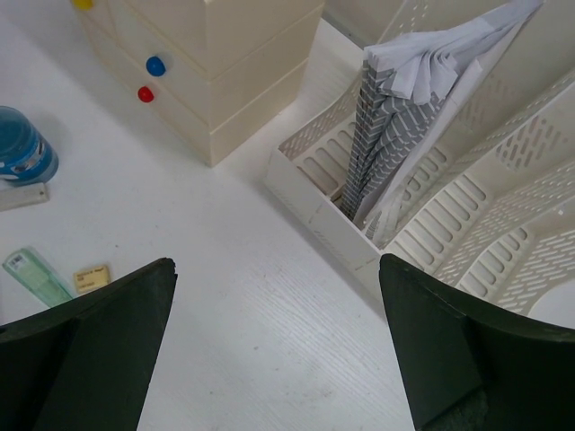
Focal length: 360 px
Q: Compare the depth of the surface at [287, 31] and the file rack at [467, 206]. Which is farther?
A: file rack at [467, 206]
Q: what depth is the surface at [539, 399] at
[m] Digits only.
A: 0.057
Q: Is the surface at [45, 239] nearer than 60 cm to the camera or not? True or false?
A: True
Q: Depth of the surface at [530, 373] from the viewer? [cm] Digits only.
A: 5.6
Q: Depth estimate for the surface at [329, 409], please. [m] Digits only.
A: 0.387
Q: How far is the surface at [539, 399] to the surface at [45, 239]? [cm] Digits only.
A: 45.7
